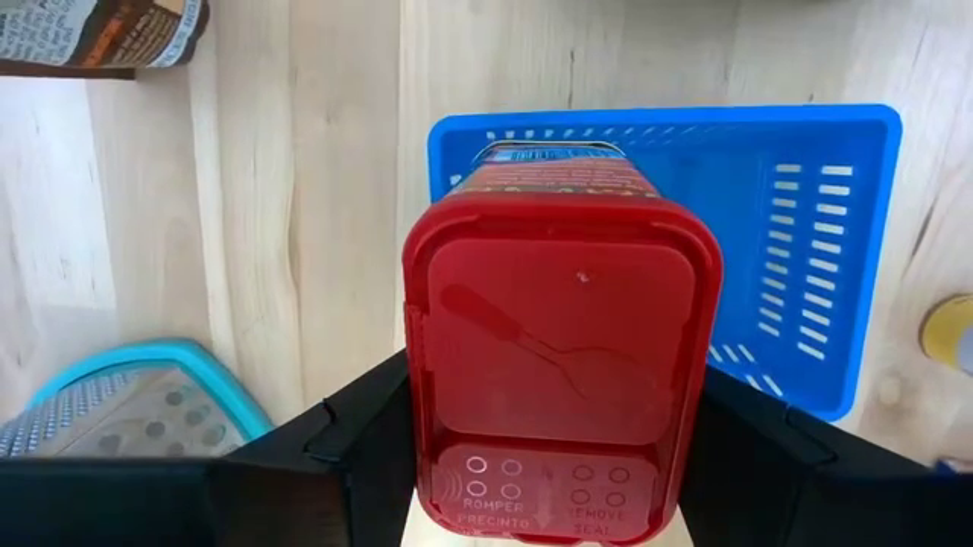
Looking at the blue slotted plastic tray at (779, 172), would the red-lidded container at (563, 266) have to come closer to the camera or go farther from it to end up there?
farther

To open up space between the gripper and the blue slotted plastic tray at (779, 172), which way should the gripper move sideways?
left

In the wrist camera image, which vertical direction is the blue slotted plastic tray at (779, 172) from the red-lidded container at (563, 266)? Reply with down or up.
up

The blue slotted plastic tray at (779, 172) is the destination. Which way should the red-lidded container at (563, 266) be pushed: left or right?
right

